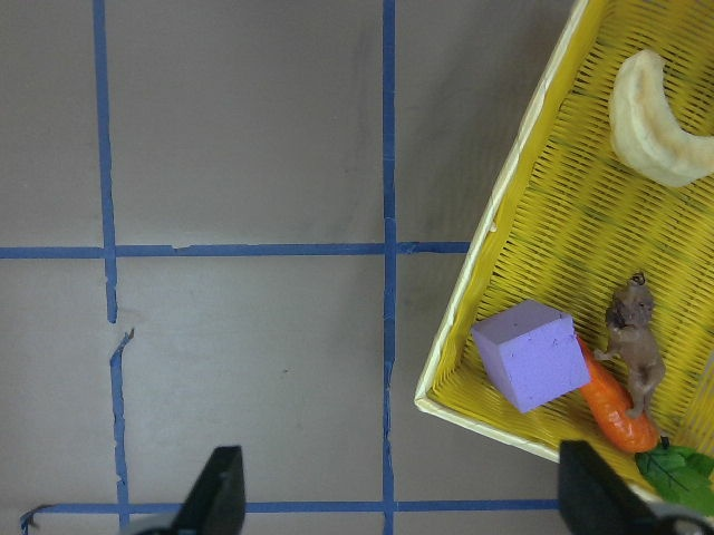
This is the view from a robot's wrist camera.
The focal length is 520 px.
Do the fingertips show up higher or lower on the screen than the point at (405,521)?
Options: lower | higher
higher
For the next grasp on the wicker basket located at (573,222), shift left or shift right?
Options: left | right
right
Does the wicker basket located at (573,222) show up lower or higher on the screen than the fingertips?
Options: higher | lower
higher
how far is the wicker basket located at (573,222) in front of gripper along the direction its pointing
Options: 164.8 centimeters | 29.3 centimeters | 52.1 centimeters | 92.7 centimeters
29.3 centimeters
